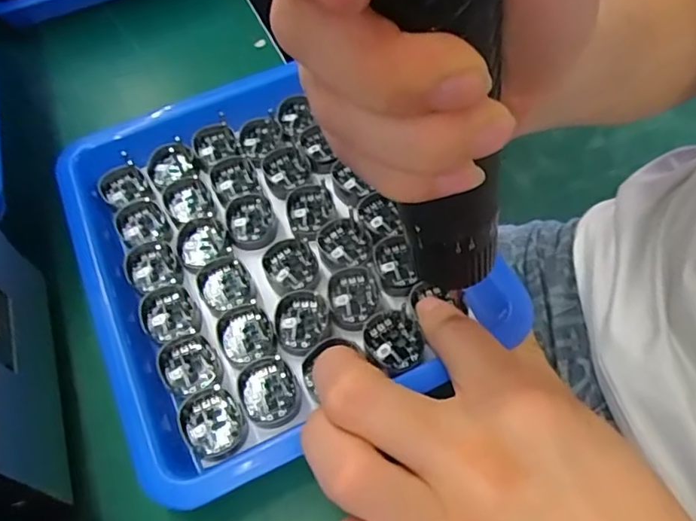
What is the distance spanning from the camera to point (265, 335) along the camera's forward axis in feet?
0.849

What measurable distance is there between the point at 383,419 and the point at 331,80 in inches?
3.86

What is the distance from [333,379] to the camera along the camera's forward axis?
0.178 meters

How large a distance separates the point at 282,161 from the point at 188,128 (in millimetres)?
60

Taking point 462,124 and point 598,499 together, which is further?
point 598,499

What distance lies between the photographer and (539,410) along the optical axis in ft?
0.564

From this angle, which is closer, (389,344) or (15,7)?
(389,344)

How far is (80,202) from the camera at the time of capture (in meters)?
0.309

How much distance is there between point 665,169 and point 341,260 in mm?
265

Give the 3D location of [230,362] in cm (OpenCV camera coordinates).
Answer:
(-5.2, 4.5, 25.3)

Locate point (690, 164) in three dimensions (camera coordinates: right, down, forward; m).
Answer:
(0.235, -0.066, 0.387)

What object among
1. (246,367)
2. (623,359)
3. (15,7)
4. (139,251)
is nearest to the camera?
(246,367)

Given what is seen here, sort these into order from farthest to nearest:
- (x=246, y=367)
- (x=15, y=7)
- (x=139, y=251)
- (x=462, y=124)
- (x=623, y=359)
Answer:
(x=15, y=7) → (x=623, y=359) → (x=139, y=251) → (x=246, y=367) → (x=462, y=124)

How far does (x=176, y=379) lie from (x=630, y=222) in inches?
12.02

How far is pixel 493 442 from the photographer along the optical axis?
0.559ft

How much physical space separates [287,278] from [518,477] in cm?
14.5

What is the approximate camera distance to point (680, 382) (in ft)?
1.001

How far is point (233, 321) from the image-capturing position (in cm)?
26.4

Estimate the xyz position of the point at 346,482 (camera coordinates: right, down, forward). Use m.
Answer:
(-0.001, 0.064, 0.162)

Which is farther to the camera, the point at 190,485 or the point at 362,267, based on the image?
the point at 362,267

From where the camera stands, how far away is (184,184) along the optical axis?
31.1 centimetres

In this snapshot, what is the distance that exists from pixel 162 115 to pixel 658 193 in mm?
322

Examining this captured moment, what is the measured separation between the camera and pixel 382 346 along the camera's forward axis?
0.251 meters
